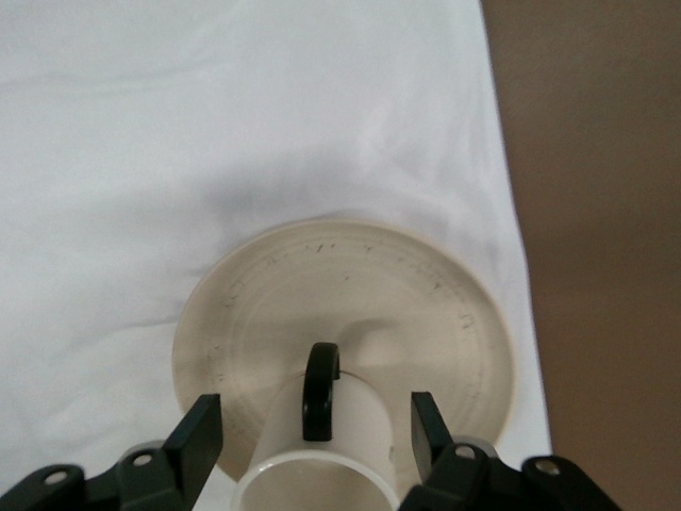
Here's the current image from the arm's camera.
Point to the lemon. This image doesn't seem to have a lemon in it.
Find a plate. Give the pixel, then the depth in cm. (351, 278), 27 cm
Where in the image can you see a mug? (362, 425)
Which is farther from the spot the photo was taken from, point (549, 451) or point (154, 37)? Point (549, 451)
